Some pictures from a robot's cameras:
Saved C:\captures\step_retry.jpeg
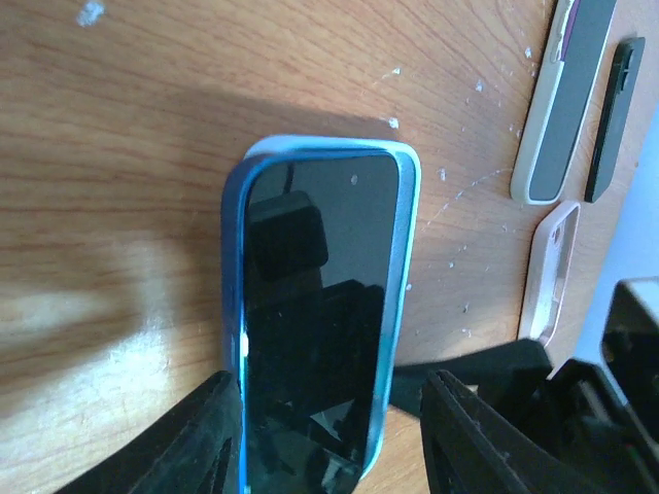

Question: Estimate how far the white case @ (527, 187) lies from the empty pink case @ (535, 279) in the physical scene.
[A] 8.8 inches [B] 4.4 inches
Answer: [B]

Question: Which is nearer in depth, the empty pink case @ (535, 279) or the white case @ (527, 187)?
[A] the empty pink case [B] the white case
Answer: [B]

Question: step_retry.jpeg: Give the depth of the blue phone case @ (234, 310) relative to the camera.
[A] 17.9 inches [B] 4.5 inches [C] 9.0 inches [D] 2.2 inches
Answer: [B]

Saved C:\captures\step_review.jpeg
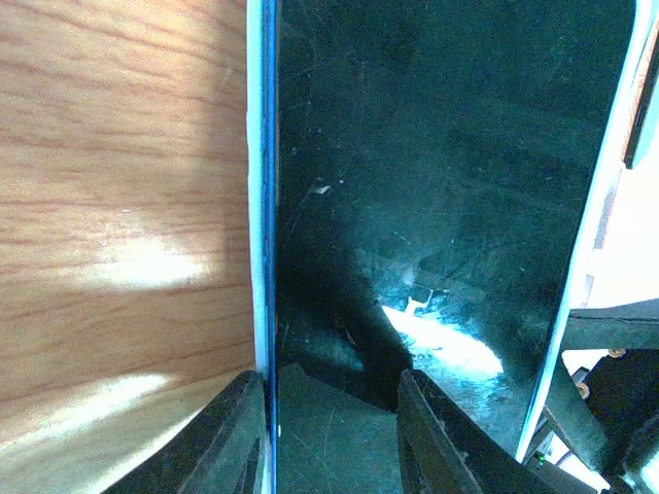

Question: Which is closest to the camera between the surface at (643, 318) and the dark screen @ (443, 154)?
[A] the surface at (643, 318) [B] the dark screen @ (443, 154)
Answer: [B]

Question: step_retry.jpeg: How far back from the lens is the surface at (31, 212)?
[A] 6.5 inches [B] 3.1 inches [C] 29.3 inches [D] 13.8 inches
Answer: [B]

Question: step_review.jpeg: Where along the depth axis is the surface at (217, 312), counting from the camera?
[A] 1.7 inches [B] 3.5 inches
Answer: [B]

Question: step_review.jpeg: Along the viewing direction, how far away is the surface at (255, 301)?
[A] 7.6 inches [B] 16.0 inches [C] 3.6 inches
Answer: [C]

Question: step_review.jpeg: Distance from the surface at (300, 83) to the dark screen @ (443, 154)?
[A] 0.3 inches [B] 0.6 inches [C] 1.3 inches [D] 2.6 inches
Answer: [C]

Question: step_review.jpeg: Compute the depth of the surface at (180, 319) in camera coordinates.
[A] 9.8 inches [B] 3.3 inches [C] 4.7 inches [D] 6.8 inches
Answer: [B]

